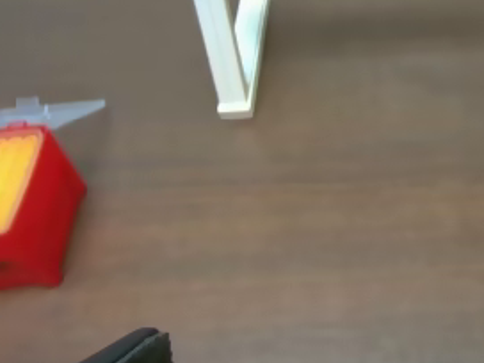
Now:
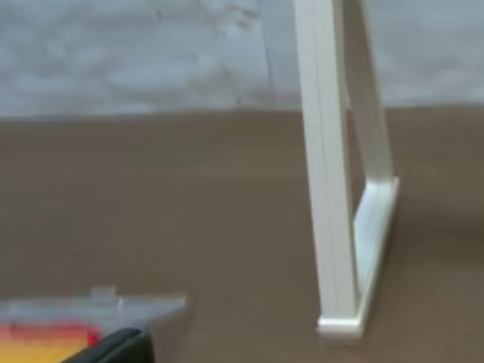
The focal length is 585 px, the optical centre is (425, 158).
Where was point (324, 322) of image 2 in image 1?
[222, 107]
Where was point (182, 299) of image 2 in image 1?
[99, 102]
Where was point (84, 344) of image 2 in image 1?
[39, 136]
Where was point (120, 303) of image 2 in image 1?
[45, 109]
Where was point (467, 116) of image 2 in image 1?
out of view
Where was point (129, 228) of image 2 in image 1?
[27, 45]
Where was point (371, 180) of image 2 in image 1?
out of view
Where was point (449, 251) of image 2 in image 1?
[316, 47]
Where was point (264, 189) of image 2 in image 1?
[147, 2]
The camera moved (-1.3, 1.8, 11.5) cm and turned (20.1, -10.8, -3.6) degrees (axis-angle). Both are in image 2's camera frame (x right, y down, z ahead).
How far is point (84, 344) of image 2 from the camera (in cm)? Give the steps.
Same point in image 1: (39, 136)
Lens distortion: small
Without the rotation = (39, 136) rotated by (-20.1, 10.8, 3.6) degrees = (166, 319)
Disparity in x = 166 - 84 = 82 px
Pixels from centre = 166 - 425 = -259 px
Depth = (focal length × move right - pixels from centre × move ahead) / disparity = (585 × (-1.3) - (-259) × 11.5) / 82 = (-760.5 - (-2978.5)) / 82 = 2218 / 82 = 27.0 cm
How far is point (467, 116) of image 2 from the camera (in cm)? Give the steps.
Same point in image 1: out of view, so can't triangulate
Depth ≈ 60.8 cm
